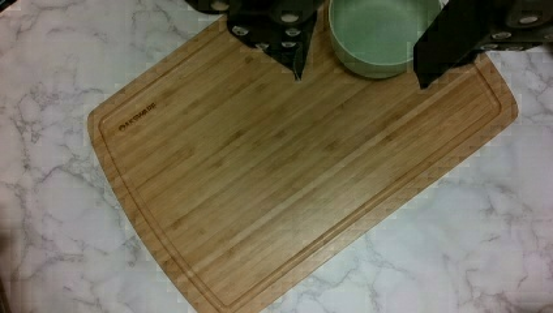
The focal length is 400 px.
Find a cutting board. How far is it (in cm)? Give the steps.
Position in the image: (294, 176)
Opposite edges: (219, 20), (372, 226)
Size in the image = sqrt((372 - 219)^2 + (226 - 20)^2) = 257 px
Real size ≈ 30.2 cm
Distance from the camera = focal length * real size / size in the image = 400 * 30.2 / 257 = 47.0 cm
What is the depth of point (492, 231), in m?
0.428
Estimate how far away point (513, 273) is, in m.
0.420
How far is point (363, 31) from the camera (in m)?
0.463
